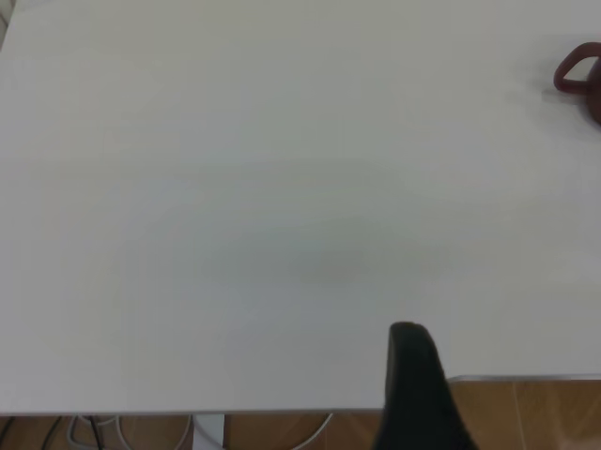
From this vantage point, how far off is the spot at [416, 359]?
10.6 cm
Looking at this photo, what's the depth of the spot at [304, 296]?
50.1 cm
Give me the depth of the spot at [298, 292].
50.2 cm
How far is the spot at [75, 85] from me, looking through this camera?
60.8 cm
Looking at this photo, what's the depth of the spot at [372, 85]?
60.2 cm
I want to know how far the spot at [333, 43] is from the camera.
62.8 cm
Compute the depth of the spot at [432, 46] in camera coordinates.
62.3 cm
